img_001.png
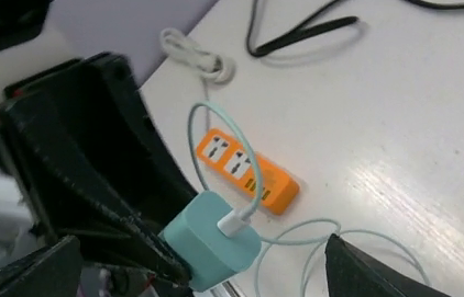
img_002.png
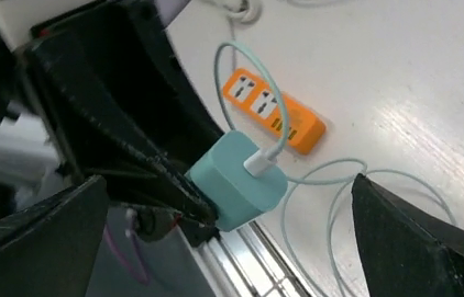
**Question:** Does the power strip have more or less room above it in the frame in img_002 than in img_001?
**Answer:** less

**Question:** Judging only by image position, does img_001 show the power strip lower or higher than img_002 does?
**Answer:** lower

